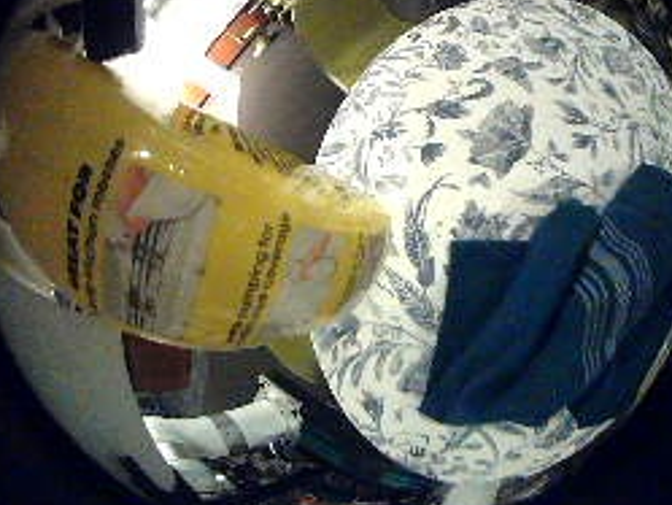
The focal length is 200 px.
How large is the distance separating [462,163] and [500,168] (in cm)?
4.9

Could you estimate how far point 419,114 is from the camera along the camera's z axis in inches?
9.45

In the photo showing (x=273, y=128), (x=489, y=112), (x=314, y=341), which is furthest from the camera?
(x=273, y=128)

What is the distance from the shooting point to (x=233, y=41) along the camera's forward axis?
7.653 feet

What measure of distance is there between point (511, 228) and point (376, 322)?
0.199 meters

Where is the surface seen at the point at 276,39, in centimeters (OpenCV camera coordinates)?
(-126.0, -400.7, 240.6)

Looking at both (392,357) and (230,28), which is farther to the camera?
(230,28)

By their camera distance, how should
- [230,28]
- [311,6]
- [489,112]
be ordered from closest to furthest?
[489,112] < [311,6] < [230,28]

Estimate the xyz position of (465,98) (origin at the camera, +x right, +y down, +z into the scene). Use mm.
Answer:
(193, -206, 202)

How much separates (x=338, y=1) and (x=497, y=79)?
944mm

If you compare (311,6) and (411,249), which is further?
(311,6)

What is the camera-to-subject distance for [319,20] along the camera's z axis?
516mm

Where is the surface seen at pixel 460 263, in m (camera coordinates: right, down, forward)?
(0.139, 0.020, 0.215)

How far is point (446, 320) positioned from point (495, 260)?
85 mm

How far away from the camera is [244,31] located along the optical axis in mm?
2223

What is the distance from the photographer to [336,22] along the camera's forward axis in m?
0.538

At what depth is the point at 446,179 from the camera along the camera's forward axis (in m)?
0.226

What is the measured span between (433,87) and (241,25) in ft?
16.281

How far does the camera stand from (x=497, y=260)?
190mm

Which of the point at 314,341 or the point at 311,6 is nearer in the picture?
the point at 314,341

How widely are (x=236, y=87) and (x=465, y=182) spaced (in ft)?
14.810

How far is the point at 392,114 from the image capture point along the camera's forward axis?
264 millimetres

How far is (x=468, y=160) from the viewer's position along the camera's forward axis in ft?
0.689
